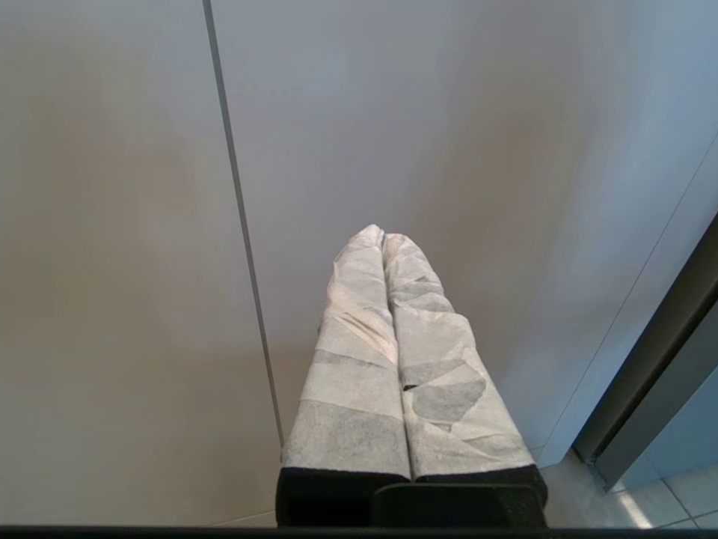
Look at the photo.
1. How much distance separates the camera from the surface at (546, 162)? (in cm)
approximately 44.3 centimetres
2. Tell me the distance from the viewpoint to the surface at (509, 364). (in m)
approximately 0.660 metres
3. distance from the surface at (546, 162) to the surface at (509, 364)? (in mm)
approximately 313 millimetres
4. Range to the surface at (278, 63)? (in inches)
approximately 12.8 inches
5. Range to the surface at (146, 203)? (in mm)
approximately 364 millimetres
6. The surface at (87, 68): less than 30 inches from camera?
yes
